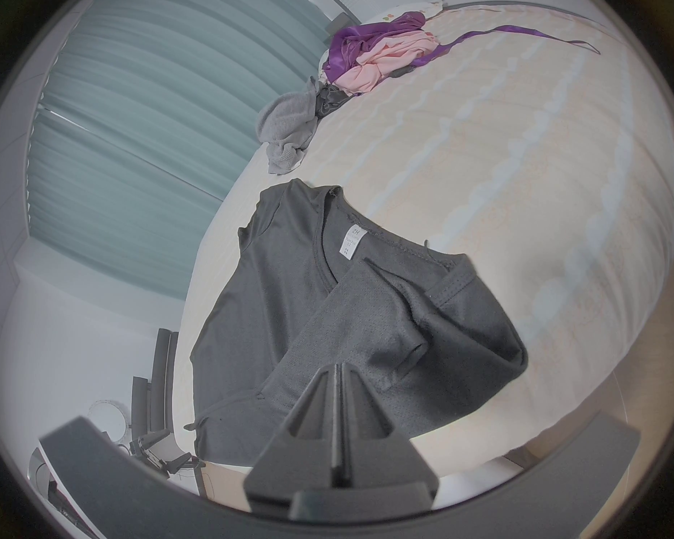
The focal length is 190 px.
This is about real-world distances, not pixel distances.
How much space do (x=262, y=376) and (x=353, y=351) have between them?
147 mm

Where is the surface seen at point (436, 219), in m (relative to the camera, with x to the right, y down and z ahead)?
(0.074, -0.037, 0.127)

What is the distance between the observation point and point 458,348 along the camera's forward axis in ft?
0.265

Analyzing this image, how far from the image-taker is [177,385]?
1.862ft

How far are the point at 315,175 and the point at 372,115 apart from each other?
135 millimetres

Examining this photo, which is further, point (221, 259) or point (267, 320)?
point (221, 259)

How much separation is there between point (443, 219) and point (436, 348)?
8.9 cm

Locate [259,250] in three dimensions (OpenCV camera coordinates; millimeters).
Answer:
(-129, -31, 297)

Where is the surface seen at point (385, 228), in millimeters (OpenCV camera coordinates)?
(42, -35, 157)

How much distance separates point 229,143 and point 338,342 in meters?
1.659

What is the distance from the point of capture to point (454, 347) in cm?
8.2

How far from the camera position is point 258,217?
0.377 meters

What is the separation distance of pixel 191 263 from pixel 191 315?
1.512 m

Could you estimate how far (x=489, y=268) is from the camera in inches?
3.63

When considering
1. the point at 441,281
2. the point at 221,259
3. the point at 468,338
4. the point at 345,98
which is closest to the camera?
the point at 468,338

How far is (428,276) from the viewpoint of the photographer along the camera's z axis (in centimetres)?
11.6

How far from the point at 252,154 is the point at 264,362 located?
1595 mm

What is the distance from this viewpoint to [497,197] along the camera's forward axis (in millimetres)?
98

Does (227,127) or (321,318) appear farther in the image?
(227,127)

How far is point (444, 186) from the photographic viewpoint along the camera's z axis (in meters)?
0.130

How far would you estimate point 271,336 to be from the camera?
0.189 metres

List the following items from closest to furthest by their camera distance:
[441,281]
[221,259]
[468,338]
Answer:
1. [468,338]
2. [441,281]
3. [221,259]

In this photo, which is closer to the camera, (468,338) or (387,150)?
(468,338)
